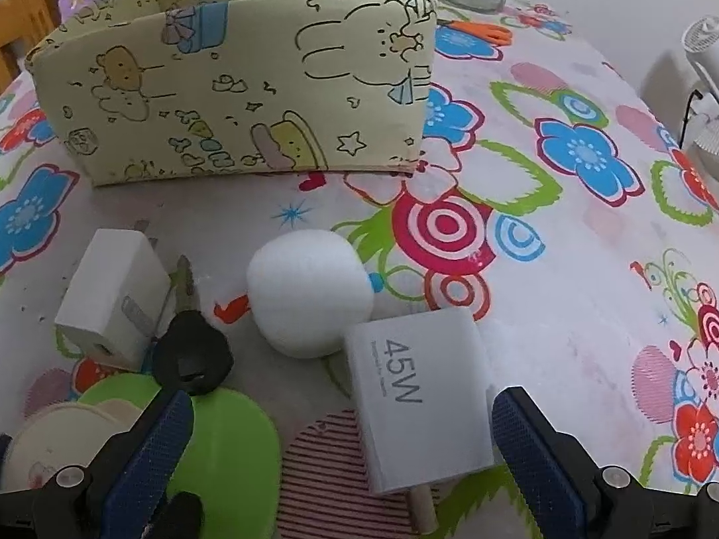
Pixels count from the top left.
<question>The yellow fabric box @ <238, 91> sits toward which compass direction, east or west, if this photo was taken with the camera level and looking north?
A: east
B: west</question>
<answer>B</answer>
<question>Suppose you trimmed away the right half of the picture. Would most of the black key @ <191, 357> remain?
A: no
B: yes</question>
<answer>B</answer>
